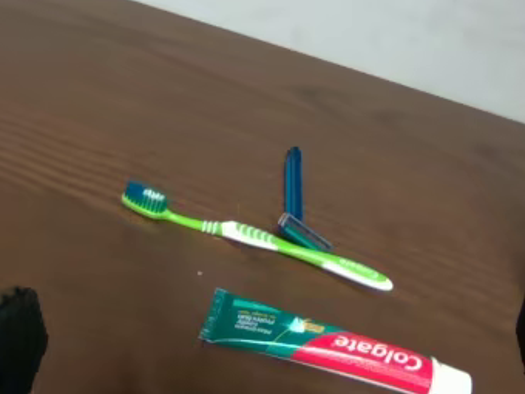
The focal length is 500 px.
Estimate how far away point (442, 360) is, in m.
0.29
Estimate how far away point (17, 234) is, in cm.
29.3
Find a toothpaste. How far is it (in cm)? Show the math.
Pixel: (250, 326)
Endpoints: (333, 371), (346, 331)
Size in pixels = sqrt((346 - 333)**2 + (371 - 331)**2) = 42 px
Actual size ~ 2.1 cm
Distance = focal length * actual size / size in pixels = 500 * 2.1 / 42 = 25.0 cm
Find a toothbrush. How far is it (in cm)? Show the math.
Pixel: (144, 200)
Endpoints: (125, 193), (389, 290)
Size in pixels = sqrt((389 - 125)**2 + (290 - 193)**2) = 281 px
Actual size ~ 18.4 cm
Distance = focal length * actual size / size in pixels = 500 * 18.4 / 281 = 32.7 cm
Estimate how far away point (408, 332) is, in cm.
30.3
